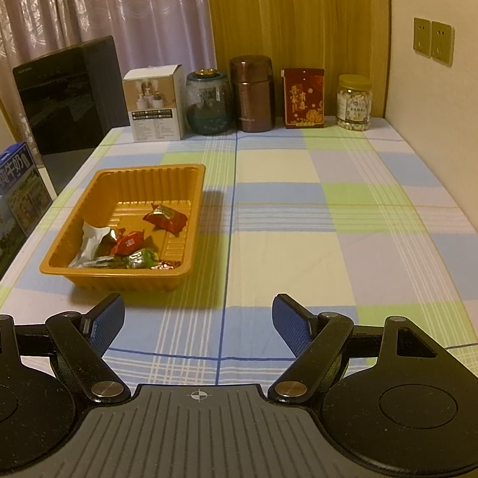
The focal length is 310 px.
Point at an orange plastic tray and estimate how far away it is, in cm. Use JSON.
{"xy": [116, 197], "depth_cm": 60.1}
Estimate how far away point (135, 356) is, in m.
0.351
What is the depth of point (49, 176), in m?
1.175
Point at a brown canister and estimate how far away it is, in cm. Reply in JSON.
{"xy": [251, 73], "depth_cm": 70.0}
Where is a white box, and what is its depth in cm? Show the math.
Location: (153, 90)
Opposite edges: (126, 105), (184, 102)
Apparent span = sqrt((184 - 126)**2 + (105 - 102)**2) = 58 px
Actual span ~ 14.8 cm
Depth = focal length * actual span / apparent span = 310 * 14.8 / 58 = 79.1 cm
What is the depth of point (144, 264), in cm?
44.8
